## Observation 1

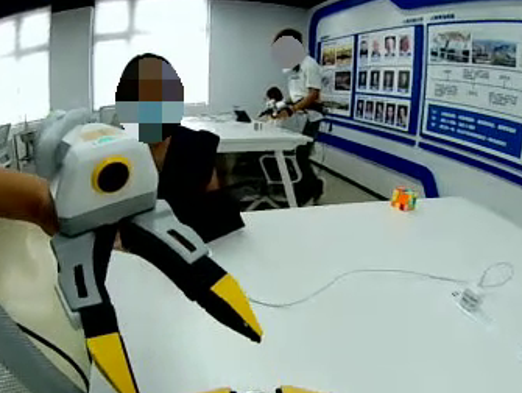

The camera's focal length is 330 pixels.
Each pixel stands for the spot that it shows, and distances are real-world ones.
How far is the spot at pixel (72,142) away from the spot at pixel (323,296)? 0.44 m
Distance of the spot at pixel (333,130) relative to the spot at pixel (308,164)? 1.75 m
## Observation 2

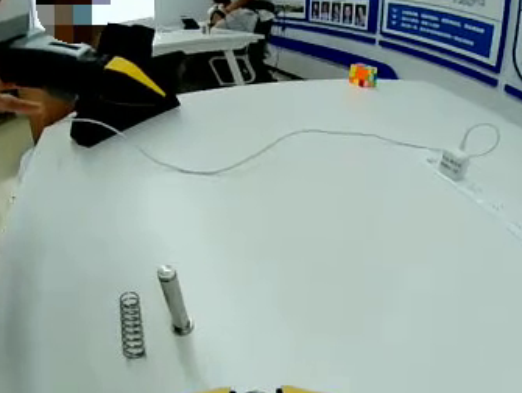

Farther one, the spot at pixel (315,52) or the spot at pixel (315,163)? the spot at pixel (315,52)
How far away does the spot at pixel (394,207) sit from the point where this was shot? 0.35 m
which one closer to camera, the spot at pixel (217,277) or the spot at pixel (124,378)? the spot at pixel (124,378)
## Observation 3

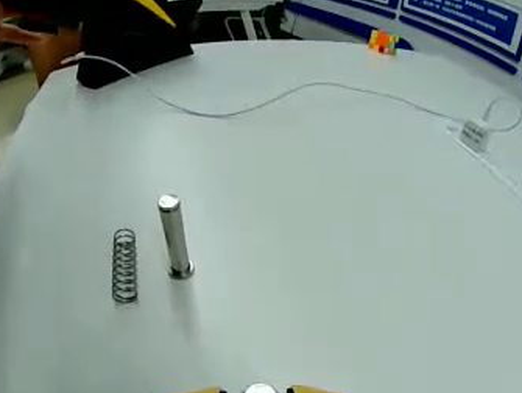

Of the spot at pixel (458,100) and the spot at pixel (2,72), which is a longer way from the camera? the spot at pixel (2,72)
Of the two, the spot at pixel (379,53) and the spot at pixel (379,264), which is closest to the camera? the spot at pixel (379,264)
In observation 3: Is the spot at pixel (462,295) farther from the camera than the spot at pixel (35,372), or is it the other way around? the spot at pixel (462,295)
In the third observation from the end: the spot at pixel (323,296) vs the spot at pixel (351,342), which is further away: the spot at pixel (323,296)
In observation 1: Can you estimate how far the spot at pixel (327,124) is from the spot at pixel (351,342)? 4.23 m
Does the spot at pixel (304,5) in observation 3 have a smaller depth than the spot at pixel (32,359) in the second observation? no
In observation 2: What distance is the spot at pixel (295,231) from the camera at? 0.31 m
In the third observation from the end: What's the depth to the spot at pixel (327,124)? 4.38 m
